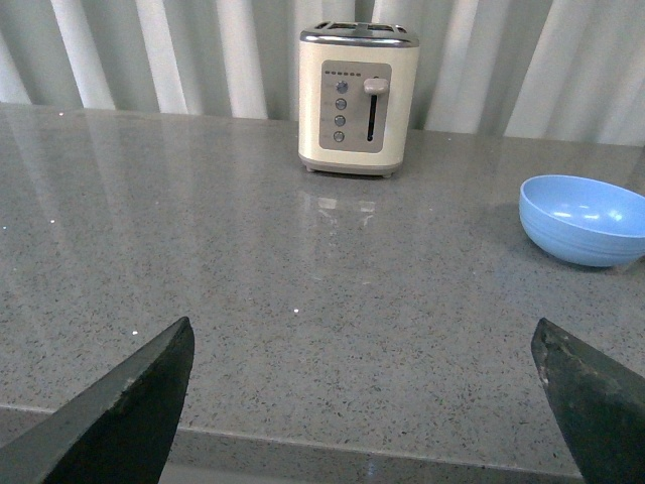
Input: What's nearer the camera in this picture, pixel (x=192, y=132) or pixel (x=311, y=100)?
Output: pixel (x=311, y=100)
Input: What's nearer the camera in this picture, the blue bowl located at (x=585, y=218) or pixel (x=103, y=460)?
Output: pixel (x=103, y=460)
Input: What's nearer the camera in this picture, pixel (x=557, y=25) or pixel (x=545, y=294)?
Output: pixel (x=545, y=294)
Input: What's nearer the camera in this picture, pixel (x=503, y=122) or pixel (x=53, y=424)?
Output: pixel (x=53, y=424)
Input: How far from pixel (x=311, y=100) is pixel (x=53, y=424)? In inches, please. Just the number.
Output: 19.8
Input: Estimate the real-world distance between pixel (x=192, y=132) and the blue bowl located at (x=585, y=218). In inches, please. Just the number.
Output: 25.6
